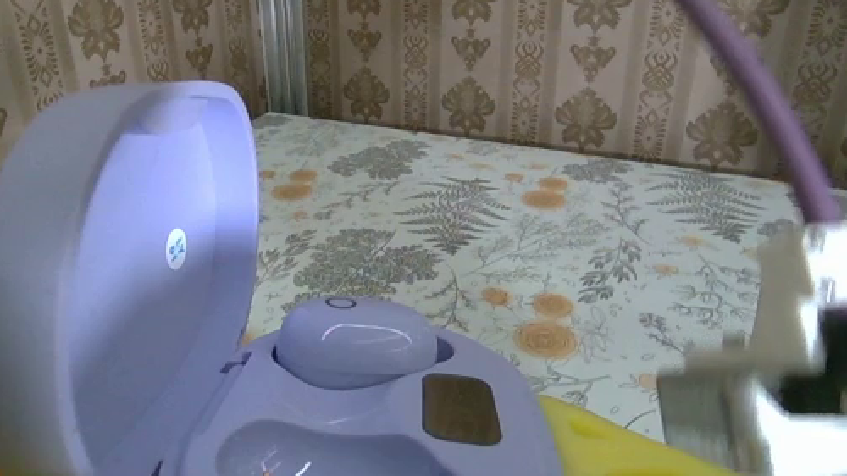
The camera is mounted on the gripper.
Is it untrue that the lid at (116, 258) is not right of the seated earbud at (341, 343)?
No.
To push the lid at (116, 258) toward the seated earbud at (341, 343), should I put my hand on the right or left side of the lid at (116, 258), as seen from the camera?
Left.
